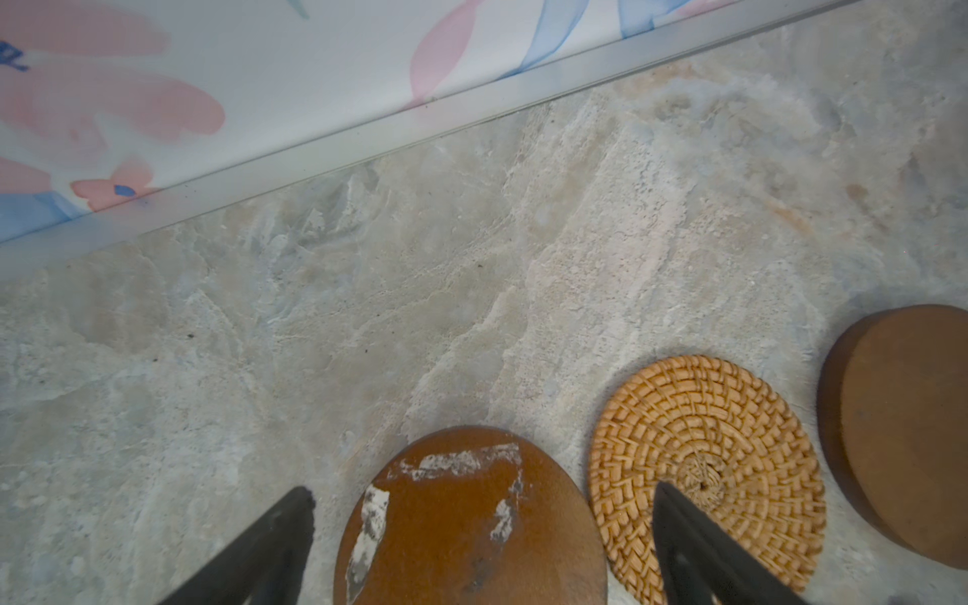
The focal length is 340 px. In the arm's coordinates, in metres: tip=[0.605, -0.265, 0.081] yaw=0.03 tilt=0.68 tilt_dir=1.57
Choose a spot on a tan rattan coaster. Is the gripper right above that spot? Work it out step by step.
Tan rattan coaster: pixel (697, 427)
Where the gripper would land: (470, 467)
Gap right in the picture ≈ 0.104 m
Gap up in the picture ≈ 0.013 m
Picture right, in the arm's axes = (cos(yaw), sin(yaw)) = (cos(0.03), sin(0.03)) = (1.000, 0.030)
Picture up, in the arm's axes = (-sin(yaw), cos(yaw)) = (-0.030, 1.000)
Move = gap right · picture right + gap up · picture up = 0.104 · (1.000, 0.030) + 0.013 · (-0.030, 1.000) = (0.104, 0.016) m
Goal = tip + move = (0.605, -0.265) + (0.104, 0.016) = (0.709, -0.249) m
Length of the move = √(0.104² + 0.016²) = 0.105 m
Lined up (within 0.02 m)? 0.105 ≥ 0.02, so no
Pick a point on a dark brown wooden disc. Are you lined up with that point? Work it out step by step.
Dark brown wooden disc: pixel (472, 524)
Where the gripper would land: (470, 467)
Gap right in the picture ≈ 0.000 m
Gap up in the picture ≈ -0.021 m
Picture right, in the arm's axes = (cos(yaw), sin(yaw)) = (cos(0.03), sin(0.03)) = (1.000, 0.030)
Picture up, in the arm's axes = (-sin(yaw), cos(yaw)) = (-0.030, 1.000)
Move = gap right · picture right + gap up · picture up = 0.000 · (1.000, 0.030) + (-0.021) · (-0.030, 1.000) = (0.001, -0.021) m
Goal = tip + move = (0.605, -0.265) + (0.001, -0.021) = (0.606, -0.286) m
Length of the move = √(0.001² + (-0.021)²) = 0.021 m
Lined up (within 0.02 m)? 0.021 ≥ 0.02, so no
